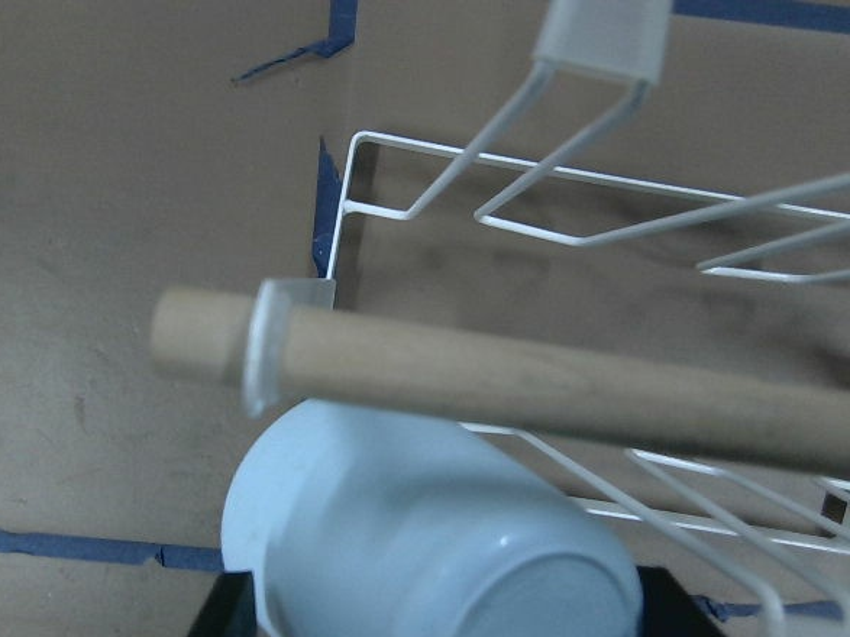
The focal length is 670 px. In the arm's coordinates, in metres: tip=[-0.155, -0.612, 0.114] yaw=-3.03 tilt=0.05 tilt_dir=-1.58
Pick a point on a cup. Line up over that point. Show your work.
Cup: at (429, 563)
Spot straight below the gripper: (418, 479)
Error right in the image ~ -0.005 m
Error up in the image ~ 0.026 m (measured in the arm's xy plane; from this camera angle, the point appears below the landing spot)
Image right, in the arm's axes = (cos(yaw), sin(yaw)) = (cos(-3.03), sin(-3.03)) = (-0.994, -0.111)
Image up, in the arm's axes = (-sin(yaw), cos(yaw)) = (0.111, -0.994)
Move = error right * image right + error up * image up = -0.005 * (-0.994, -0.111) + 0.026 * (0.111, -0.994) = (0.008, -0.025) m
Goal = tip + move = (-0.155, -0.612) + (0.008, -0.025) = (-0.147, -0.637) m
Distance to move = sqrt(0.008**2 + (-0.025)**2) = 0.026 m
Lined up to begin with (within 0.02 m)? 0.026 >= 0.02, so no
